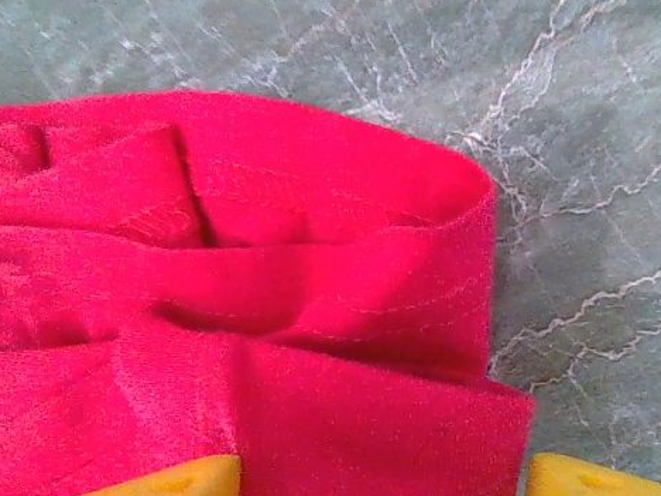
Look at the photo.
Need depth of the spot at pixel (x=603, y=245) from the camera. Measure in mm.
About 97 mm.

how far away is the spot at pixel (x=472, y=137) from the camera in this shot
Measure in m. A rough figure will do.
Around 0.10 m.

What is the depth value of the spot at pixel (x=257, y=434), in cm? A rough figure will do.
Depth: 9 cm.

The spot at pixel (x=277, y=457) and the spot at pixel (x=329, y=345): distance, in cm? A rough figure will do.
Around 2 cm.

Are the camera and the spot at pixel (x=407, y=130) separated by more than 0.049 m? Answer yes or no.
yes

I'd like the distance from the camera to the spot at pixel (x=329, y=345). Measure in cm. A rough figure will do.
The spot at pixel (x=329, y=345) sits about 9 cm away.

